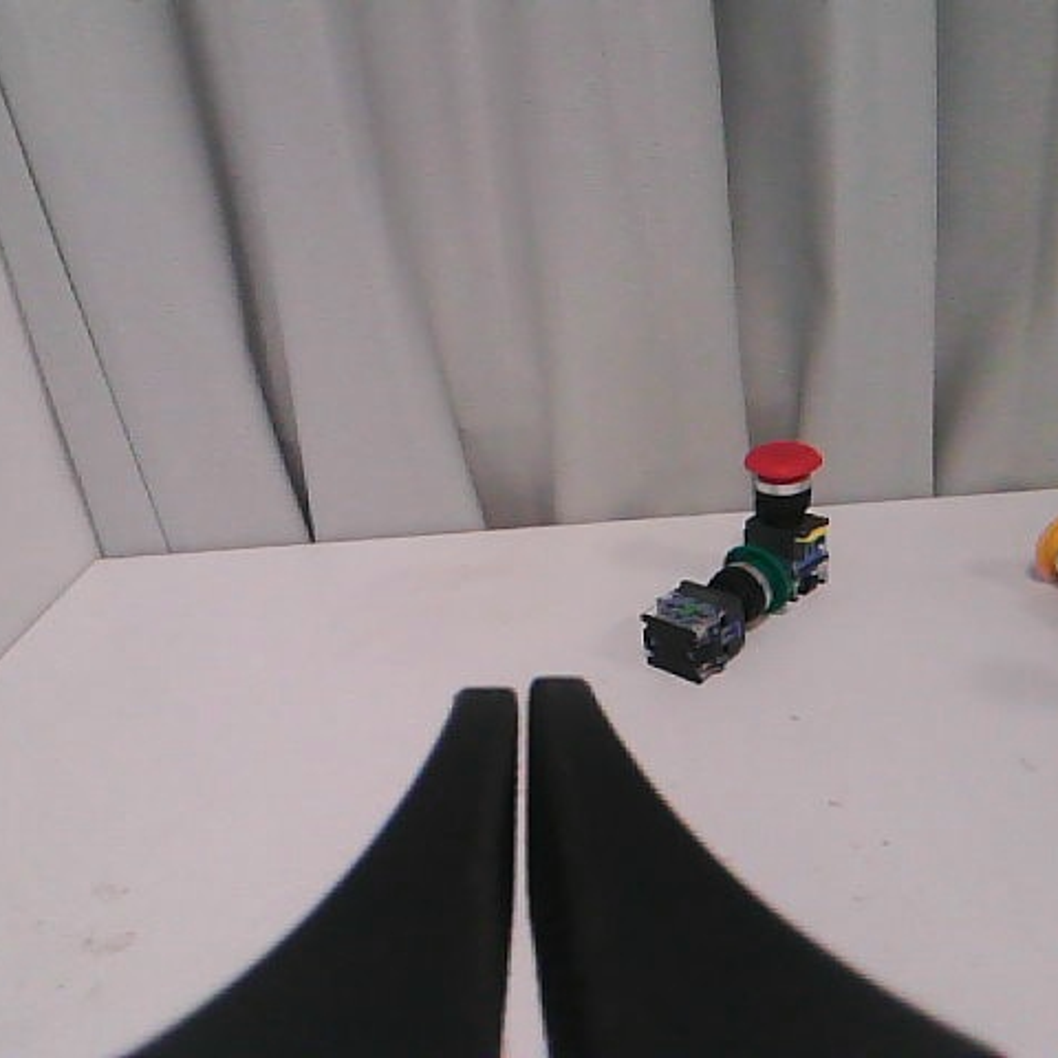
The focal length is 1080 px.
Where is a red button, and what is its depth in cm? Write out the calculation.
Pixel: (781, 461)
Edge pixels: (746, 462), (821, 462)
Size in pixels = 821 - 746 = 75 px
Real size ≈ 3.8 cm
Depth = focal length · real size / size in pixels = 1080 · 3.8 / 75 = 54.7 cm
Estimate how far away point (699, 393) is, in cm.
64.9
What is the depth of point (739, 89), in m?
0.586
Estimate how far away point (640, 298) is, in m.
0.620
